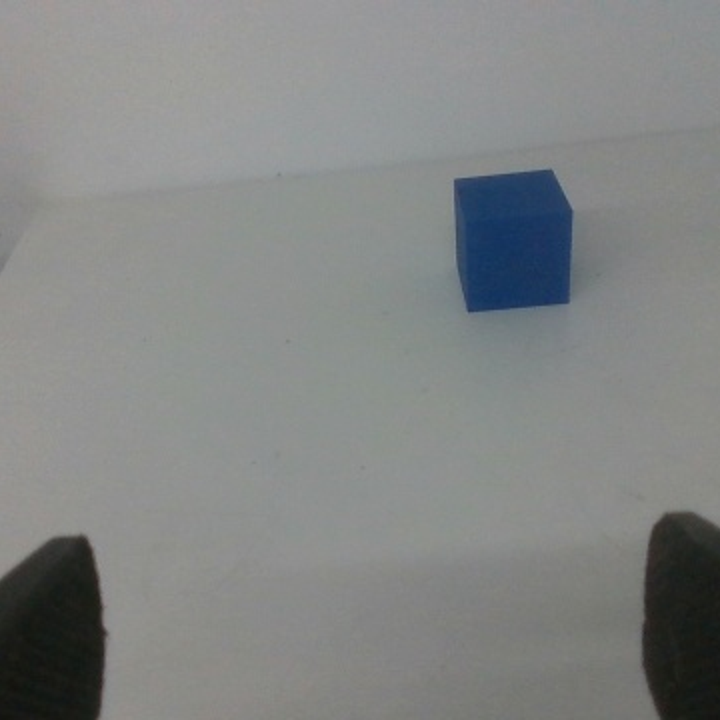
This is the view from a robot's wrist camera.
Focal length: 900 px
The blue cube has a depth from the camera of 16.8 inches.
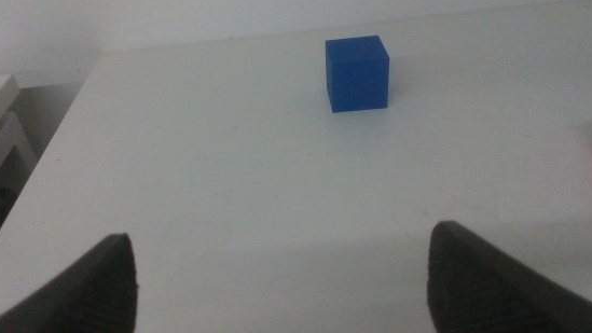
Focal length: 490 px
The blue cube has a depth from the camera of 16.5 inches.
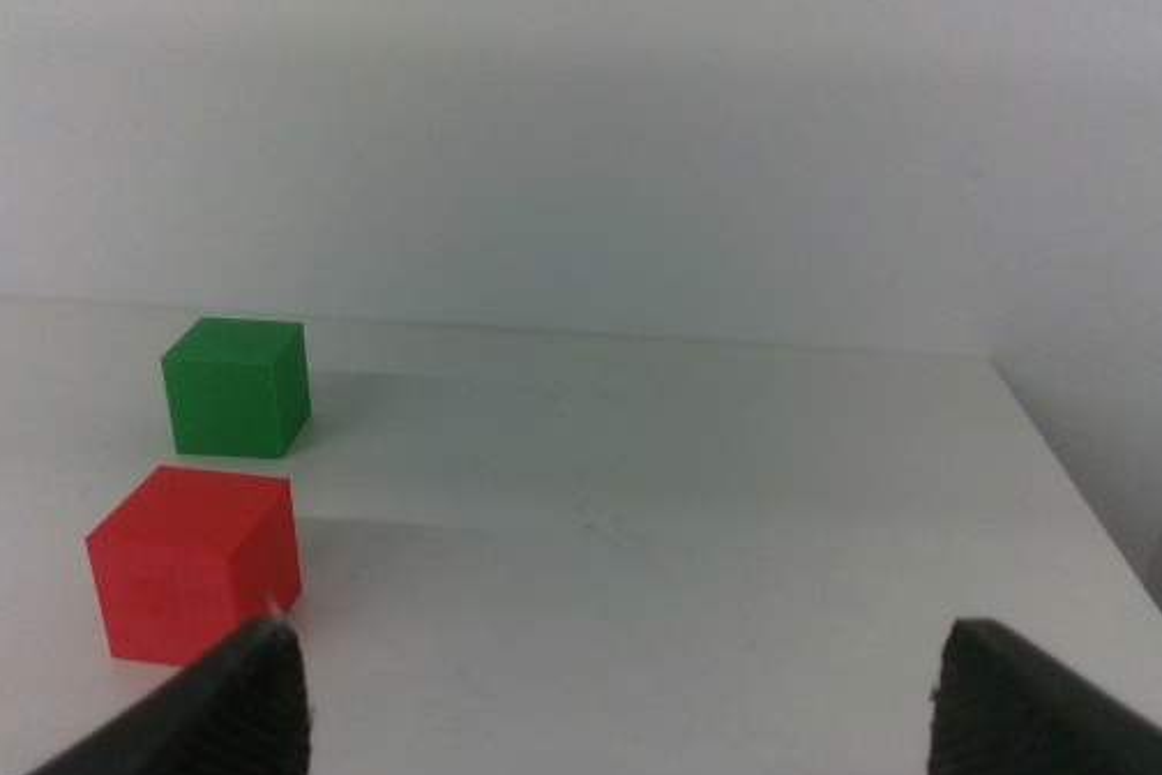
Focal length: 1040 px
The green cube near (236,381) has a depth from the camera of 19.0 inches.
